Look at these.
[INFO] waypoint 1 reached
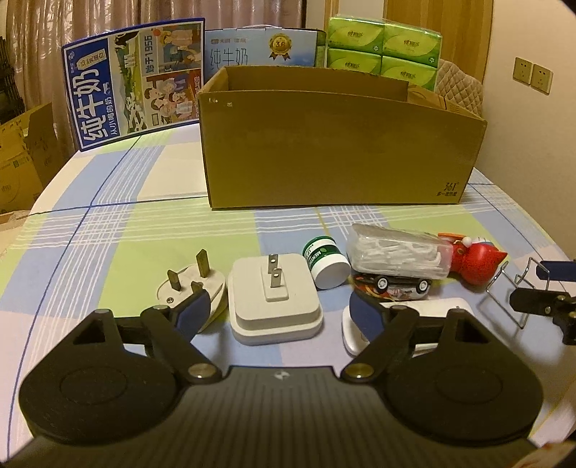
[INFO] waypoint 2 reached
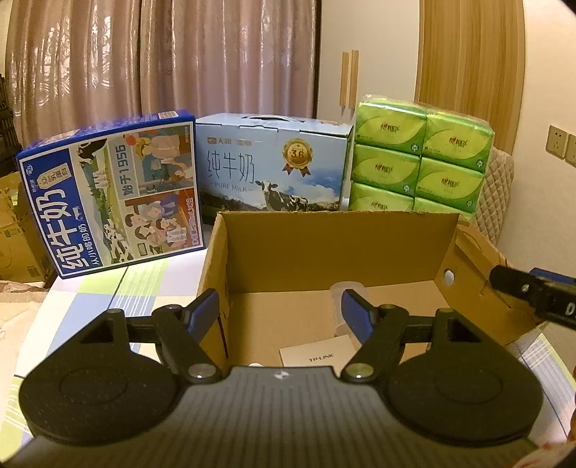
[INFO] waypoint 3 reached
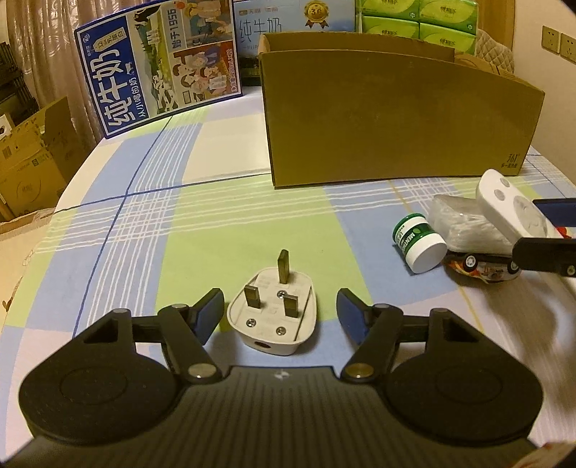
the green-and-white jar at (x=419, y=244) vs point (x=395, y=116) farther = point (x=395, y=116)
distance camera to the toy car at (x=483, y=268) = 142 millimeters
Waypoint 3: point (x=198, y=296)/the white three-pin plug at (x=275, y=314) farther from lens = point (x=198, y=296)
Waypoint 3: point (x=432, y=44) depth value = 307 millimeters
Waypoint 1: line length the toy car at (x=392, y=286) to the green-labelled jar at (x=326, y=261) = 53 millimeters
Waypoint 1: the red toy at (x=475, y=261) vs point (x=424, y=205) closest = the red toy at (x=475, y=261)
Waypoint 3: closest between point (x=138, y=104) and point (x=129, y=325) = point (x=129, y=325)
